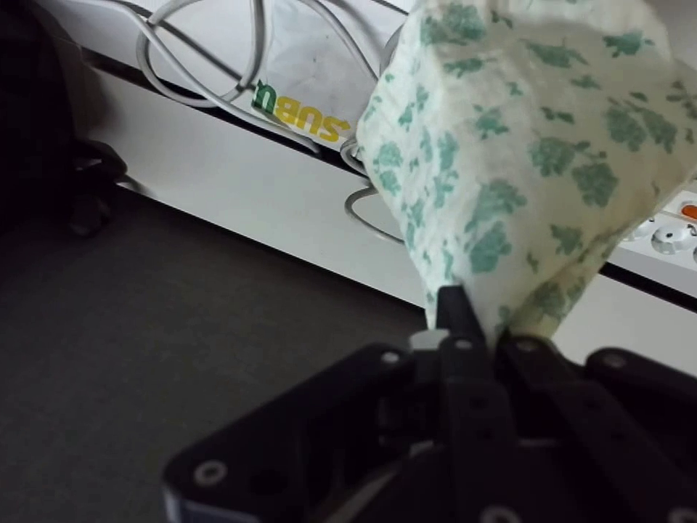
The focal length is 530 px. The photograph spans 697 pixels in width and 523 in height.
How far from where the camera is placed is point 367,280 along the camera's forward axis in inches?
27.56

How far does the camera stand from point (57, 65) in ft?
1.98

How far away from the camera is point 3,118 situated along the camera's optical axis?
564 mm

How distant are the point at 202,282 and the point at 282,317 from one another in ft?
0.35

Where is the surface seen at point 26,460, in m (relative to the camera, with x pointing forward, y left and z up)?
(0.507, 0.298, -0.185)

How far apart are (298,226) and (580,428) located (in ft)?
1.95

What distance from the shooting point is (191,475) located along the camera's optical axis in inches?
3.36

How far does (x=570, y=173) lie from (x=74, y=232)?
64.8cm

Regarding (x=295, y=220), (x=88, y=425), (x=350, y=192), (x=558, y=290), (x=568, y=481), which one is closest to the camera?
(x=568, y=481)

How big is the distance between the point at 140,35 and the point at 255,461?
581 millimetres

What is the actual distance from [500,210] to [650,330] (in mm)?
551

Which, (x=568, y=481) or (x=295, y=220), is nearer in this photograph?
(x=568, y=481)

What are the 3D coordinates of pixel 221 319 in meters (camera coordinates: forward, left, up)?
(0.643, 0.151, -0.069)

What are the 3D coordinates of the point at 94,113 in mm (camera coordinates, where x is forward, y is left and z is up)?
(653, 304, 177)

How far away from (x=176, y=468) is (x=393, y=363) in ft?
0.16

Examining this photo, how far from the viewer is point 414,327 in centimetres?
70.0

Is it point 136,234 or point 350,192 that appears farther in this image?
point 136,234

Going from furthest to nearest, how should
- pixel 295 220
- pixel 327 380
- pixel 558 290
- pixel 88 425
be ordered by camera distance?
pixel 295 220 > pixel 88 425 > pixel 558 290 > pixel 327 380

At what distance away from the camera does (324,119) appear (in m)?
0.55

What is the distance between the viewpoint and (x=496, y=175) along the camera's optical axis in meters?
0.16

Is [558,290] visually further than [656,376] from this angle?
Yes

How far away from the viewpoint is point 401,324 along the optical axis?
0.70 meters

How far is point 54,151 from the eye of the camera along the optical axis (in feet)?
2.04
